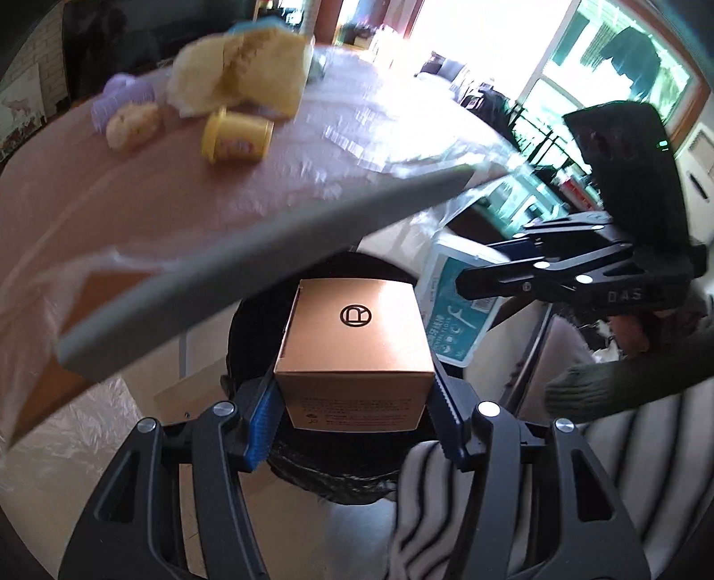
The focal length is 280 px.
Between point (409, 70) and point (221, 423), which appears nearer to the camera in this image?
point (221, 423)

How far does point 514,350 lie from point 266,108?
1.439 metres

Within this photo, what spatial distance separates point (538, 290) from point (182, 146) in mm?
253

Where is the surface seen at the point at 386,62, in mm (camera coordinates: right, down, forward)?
(295, -2105, 1851)

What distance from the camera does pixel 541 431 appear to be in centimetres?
6.6

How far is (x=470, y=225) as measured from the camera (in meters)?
0.731

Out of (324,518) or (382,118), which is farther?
(324,518)

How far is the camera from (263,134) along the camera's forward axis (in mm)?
140

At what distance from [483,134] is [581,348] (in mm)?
1018

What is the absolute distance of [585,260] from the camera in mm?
113

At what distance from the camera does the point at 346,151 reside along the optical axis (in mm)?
186

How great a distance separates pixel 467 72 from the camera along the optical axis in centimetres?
208.7

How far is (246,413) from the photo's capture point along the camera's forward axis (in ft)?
0.244

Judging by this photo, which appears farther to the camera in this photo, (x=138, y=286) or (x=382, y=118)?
(x=382, y=118)

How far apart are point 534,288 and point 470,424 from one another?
0.096 meters

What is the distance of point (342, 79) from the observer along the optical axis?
0.935 ft

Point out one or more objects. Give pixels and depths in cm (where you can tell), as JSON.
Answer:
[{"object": "plastic box", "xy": [450, 321], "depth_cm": 17.7}, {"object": "black bag-lined bin", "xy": [250, 339]}, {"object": "brown cardboard box", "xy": [357, 329], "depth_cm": 10.7}]

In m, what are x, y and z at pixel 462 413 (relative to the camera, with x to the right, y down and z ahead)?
(0.033, 0.037, 0.074)
